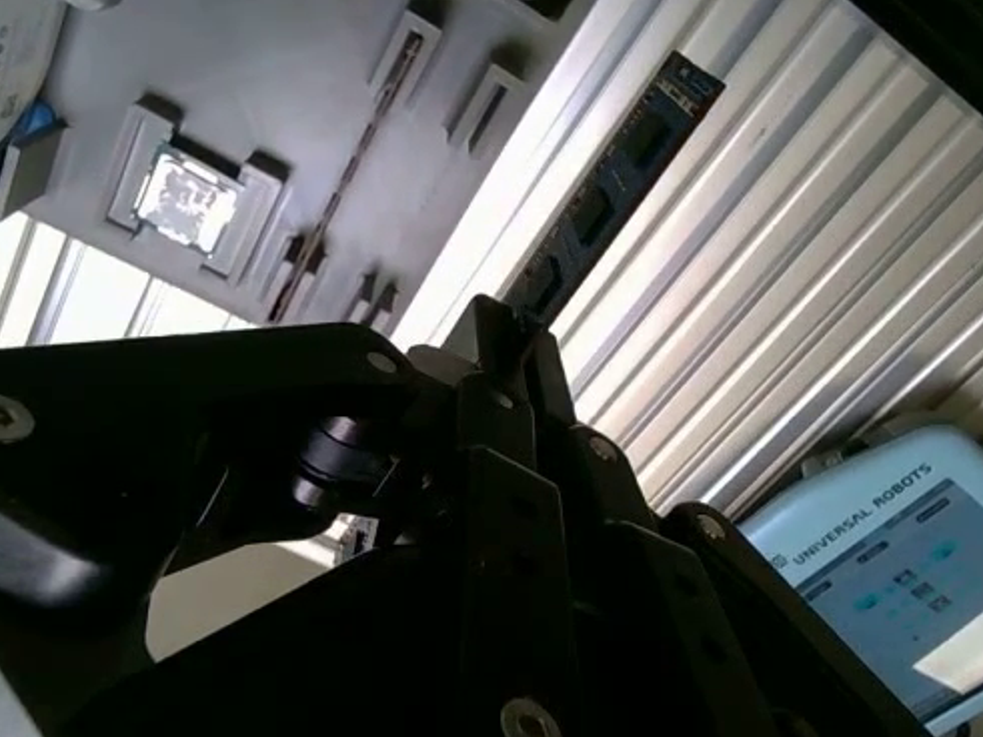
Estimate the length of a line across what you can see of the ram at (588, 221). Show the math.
Physical size ≈ 5.2 cm
Endpoints: (526, 309), (698, 68)
Size in pixels = √((698 − 526)² + (309 − 68)²) = 296 px
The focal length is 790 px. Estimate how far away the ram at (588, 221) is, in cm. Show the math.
Distance from the camera = focal length × physical size ÷ size in pixels = 790 × 5.2 ÷ 296 = 13.9 cm
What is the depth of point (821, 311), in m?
0.369
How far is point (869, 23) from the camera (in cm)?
18.8
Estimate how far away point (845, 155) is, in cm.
33.2
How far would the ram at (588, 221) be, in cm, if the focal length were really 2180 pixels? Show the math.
Distance from the camera = focal length × physical size ÷ size in pixels = 2180 × 5.2 ÷ 296 = 38.3 cm
